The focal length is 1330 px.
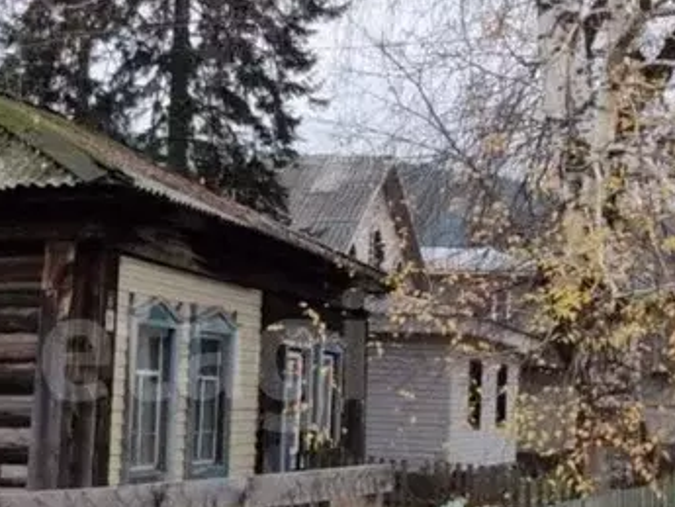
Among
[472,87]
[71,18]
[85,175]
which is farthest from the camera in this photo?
[71,18]

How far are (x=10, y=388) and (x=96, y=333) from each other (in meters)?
0.82

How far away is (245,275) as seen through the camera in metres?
12.6

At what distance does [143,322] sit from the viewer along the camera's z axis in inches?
412

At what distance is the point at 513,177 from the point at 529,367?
1.55 metres

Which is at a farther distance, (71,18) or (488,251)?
(71,18)

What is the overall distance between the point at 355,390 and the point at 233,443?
3.07 metres

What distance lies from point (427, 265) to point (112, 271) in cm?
231

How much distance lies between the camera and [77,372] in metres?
9.56

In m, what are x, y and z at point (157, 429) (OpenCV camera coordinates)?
(-1.53, 1.49, 11.13)

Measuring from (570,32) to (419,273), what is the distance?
79.3 inches

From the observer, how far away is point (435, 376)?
24.8m

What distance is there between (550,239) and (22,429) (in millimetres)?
4079

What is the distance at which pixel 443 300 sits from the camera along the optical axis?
9370 millimetres

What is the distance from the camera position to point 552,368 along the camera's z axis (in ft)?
34.3

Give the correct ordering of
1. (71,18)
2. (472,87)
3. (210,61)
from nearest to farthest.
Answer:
(472,87) → (71,18) → (210,61)

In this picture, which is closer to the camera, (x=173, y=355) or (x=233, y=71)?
(x=173, y=355)

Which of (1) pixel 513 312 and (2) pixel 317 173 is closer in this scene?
(1) pixel 513 312

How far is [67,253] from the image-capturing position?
9.62 metres

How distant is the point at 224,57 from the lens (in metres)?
22.8

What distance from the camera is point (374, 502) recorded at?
4815mm

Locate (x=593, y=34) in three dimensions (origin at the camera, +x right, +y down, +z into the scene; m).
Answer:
(1.89, -1.62, 10.34)

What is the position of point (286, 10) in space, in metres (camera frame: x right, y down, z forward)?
(-0.89, -4.08, 22.88)
